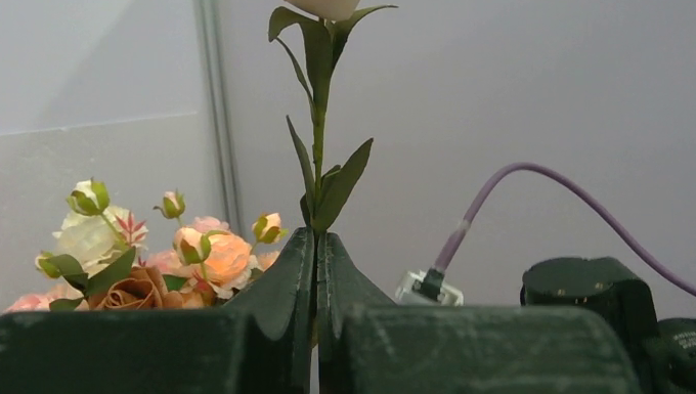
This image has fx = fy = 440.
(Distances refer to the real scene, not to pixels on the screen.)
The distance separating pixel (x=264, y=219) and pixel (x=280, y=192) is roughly 42.5 cm.
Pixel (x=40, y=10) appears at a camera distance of 54.7 cm.
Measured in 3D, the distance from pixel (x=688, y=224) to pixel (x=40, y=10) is 88.5 cm.
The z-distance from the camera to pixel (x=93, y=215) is 35.2 cm.
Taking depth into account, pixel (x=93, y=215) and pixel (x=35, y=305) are 7.9 cm apart.
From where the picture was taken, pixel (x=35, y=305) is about 32.2 cm away.
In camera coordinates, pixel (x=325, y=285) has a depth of 9.5 cm.
